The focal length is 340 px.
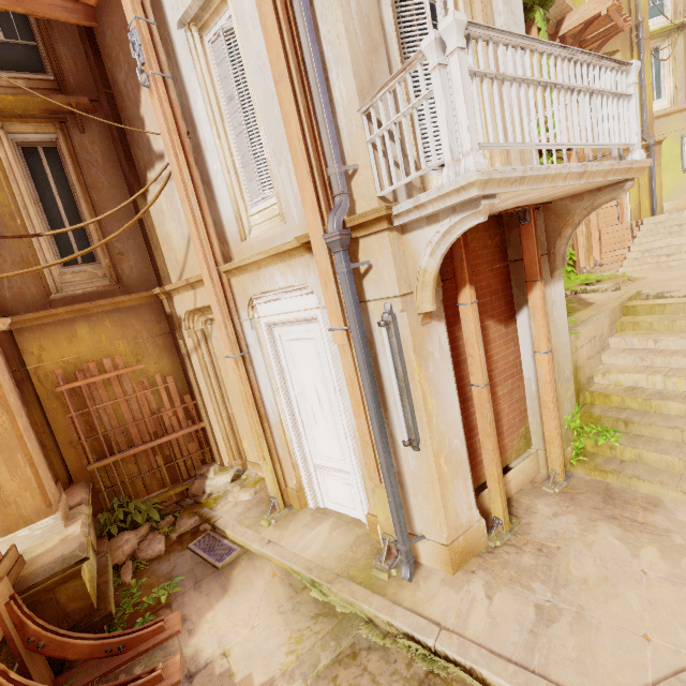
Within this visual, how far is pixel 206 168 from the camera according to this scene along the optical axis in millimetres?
5633

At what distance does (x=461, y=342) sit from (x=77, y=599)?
6.28 m

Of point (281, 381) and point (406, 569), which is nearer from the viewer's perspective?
point (406, 569)

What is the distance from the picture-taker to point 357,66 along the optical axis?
355cm

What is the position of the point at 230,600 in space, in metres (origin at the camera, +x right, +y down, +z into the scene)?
(-1.60, 3.69, 4.91)

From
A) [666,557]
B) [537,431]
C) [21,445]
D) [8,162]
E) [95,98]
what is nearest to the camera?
[666,557]

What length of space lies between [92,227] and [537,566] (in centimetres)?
944

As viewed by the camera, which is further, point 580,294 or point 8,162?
point 580,294

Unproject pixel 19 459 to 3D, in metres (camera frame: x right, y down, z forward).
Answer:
(-4.57, 1.64, 4.85)

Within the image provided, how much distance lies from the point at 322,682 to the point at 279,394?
3666 millimetres

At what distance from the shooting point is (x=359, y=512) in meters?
5.73

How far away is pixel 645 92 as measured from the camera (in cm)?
1391

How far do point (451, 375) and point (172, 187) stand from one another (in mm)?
5996

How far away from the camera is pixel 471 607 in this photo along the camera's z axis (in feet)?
13.0

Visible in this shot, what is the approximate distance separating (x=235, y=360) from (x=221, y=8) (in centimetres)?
511

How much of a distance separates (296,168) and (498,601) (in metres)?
5.47

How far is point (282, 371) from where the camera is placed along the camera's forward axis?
5863 millimetres

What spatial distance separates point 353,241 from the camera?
12.9 ft

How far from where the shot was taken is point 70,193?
6.98 meters

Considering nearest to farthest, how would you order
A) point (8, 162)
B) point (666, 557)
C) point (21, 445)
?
point (666, 557) < point (21, 445) < point (8, 162)

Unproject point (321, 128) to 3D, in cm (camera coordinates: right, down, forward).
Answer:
(-23, -229, 366)

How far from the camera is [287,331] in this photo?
5.50 meters

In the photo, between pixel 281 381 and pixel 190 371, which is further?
pixel 190 371
